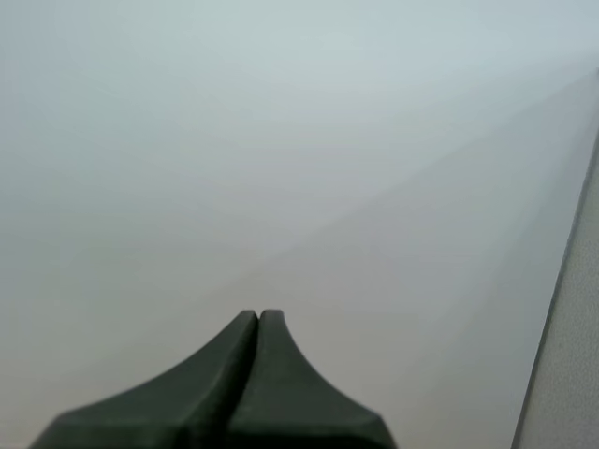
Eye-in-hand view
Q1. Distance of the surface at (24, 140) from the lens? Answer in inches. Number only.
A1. 16.8

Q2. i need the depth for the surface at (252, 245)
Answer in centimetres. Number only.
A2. 47.6

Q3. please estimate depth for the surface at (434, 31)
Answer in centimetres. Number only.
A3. 43.7

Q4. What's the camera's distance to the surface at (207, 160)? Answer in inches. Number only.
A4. 17.6

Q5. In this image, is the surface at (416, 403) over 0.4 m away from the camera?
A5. Yes.

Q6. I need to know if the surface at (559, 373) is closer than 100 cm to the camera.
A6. Yes.

